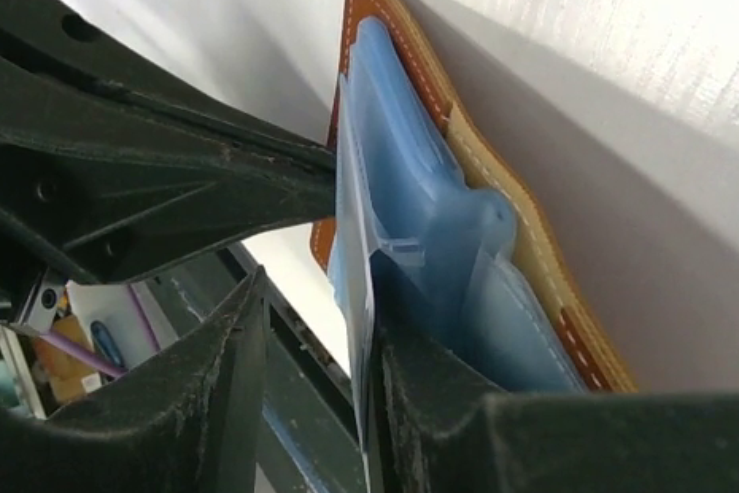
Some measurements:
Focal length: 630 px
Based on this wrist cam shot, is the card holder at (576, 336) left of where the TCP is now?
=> No
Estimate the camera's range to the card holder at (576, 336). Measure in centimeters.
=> The camera is separated from the card holder at (576, 336) by 10.0 centimeters.
